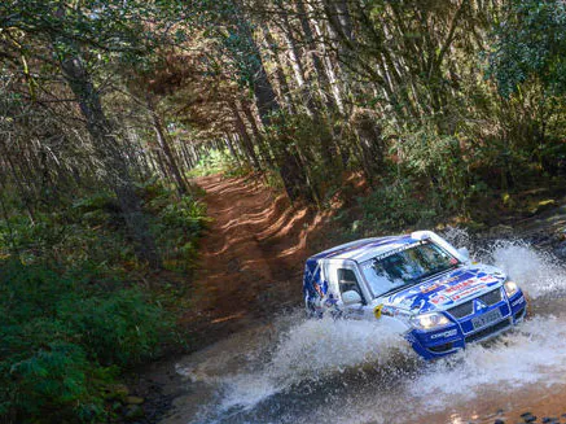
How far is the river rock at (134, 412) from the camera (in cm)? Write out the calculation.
Opposite edges: (124, 412), (144, 412)
Actual size ~ 31.4 cm
Size in pixels = 144 - 124 = 20 px
Focal length ~ 590 px
Distance from the camera = focal length * actual size / size in pixels = 590 * 31.4 / 20 = 926.3 cm
